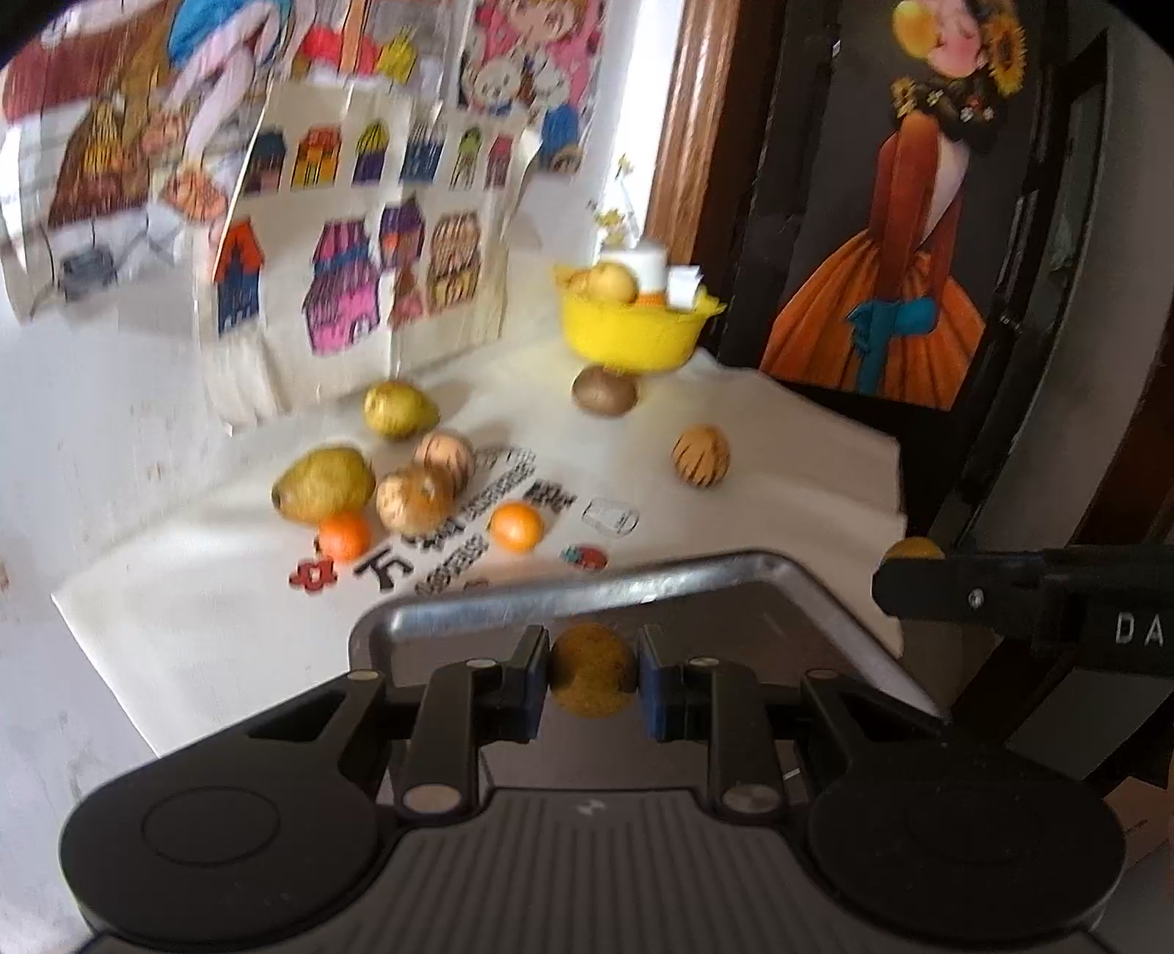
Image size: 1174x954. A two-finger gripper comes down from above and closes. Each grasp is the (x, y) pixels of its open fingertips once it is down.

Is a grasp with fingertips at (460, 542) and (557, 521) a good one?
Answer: Yes

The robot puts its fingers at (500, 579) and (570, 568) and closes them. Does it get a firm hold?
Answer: No

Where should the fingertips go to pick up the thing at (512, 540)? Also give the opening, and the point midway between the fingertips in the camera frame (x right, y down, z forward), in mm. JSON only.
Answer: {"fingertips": [[481, 543], [545, 531]], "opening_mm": 46, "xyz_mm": [-51, 18, 359]}

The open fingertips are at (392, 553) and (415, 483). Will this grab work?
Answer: Yes

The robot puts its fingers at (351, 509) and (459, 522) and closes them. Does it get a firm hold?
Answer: No

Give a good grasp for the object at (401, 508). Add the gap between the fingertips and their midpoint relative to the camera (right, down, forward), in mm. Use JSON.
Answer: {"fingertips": [[369, 534], [466, 496]], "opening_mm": 77, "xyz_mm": [-115, 3, 352]}

